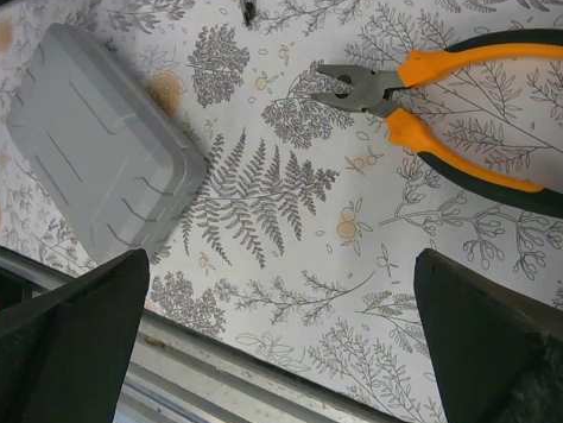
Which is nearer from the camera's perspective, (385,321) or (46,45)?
(385,321)

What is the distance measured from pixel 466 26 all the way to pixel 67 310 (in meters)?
0.26

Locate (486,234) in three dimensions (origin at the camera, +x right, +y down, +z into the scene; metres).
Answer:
(0.115, 0.013, 0.259)

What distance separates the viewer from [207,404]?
1.217 feet

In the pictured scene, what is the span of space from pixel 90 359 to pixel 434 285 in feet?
0.29

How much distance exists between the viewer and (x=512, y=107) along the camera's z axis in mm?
249

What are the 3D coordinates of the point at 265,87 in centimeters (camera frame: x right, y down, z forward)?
(-1.1, -8.9, 33.1)

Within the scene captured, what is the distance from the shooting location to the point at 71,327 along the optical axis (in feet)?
0.32

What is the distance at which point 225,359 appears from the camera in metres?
0.36

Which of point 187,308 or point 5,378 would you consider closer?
point 5,378

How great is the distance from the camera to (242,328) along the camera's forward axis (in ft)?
1.15

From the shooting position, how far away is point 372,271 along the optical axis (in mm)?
295

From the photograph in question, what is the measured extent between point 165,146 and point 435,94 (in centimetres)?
18.2

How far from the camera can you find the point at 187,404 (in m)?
0.38

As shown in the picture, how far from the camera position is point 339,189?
30.5cm

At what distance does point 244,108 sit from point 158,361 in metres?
0.22

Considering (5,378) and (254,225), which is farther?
(254,225)

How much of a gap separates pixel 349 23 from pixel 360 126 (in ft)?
0.22

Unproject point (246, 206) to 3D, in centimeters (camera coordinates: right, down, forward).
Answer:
(-2.6, -0.4, 34.3)

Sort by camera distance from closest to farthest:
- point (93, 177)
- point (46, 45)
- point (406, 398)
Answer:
point (406, 398)
point (93, 177)
point (46, 45)

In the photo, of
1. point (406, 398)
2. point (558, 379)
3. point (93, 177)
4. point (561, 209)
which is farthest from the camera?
point (93, 177)

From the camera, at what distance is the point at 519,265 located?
9.90 inches

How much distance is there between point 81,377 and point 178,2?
34.0 centimetres
